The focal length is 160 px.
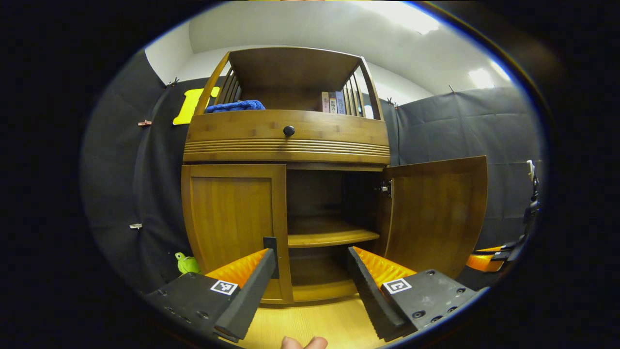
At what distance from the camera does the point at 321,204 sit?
0.72 metres

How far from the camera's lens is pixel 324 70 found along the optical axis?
1.934 ft

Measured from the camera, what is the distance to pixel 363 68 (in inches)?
18.75

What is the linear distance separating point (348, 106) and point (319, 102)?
14.3 cm

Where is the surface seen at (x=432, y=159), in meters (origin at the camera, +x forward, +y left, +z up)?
(0.847, -0.879, 0.136)

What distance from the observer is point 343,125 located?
384 millimetres

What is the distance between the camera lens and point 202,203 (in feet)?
1.05

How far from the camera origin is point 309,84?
0.72 meters

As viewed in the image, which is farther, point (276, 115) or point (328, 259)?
point (328, 259)

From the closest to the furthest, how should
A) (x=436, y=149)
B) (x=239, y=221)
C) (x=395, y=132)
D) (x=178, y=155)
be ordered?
(x=239, y=221), (x=178, y=155), (x=436, y=149), (x=395, y=132)

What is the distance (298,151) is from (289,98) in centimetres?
60.2

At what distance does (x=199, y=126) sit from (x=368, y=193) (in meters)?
0.56

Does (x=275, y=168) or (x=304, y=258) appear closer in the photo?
(x=275, y=168)

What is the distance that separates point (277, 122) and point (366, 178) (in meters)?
0.35

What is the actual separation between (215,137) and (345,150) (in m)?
0.33

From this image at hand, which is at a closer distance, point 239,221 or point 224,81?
point 239,221

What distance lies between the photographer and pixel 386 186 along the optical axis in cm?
38.3

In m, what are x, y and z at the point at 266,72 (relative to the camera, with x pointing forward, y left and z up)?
(0.592, 0.215, 0.594)

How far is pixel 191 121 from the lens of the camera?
31.6 cm

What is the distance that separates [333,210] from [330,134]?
0.47 metres

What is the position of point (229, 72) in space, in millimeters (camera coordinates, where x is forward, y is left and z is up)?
(481, 362, 534)

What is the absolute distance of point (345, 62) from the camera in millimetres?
509

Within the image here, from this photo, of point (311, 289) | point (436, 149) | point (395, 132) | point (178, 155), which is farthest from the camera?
point (395, 132)
